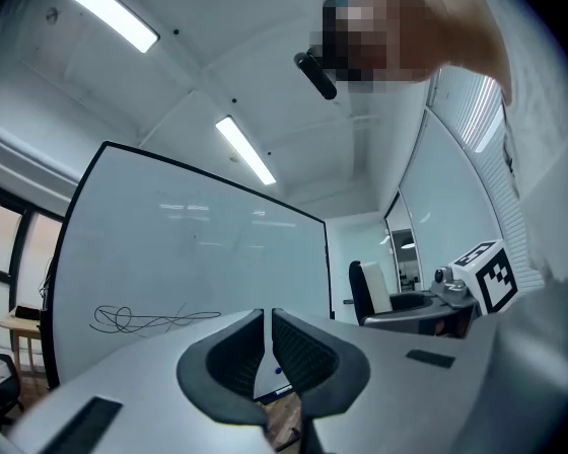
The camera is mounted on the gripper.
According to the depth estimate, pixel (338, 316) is 2.427 m from the camera.
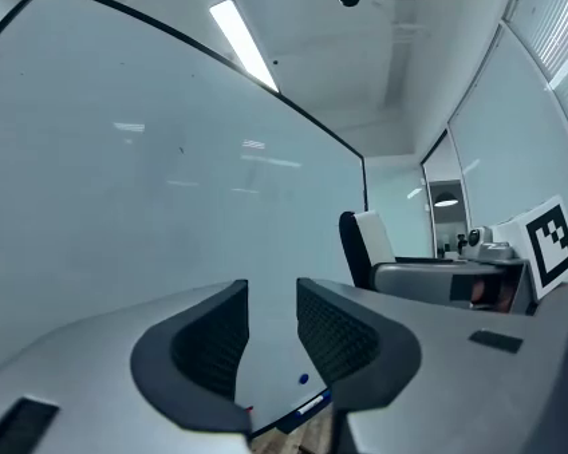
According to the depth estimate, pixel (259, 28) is 1.506 m from the camera.
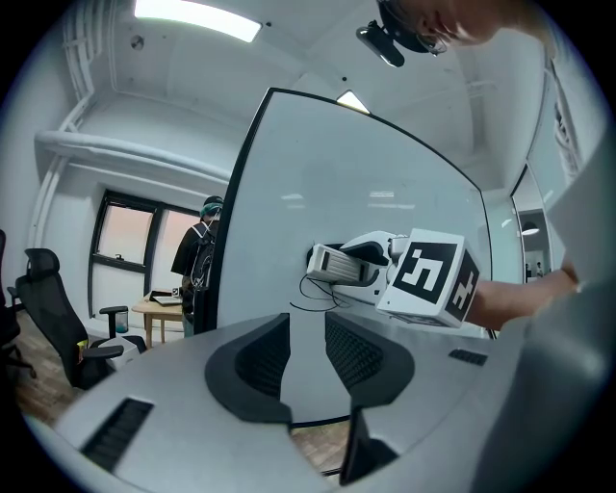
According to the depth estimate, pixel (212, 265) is 0.222 m from the camera.
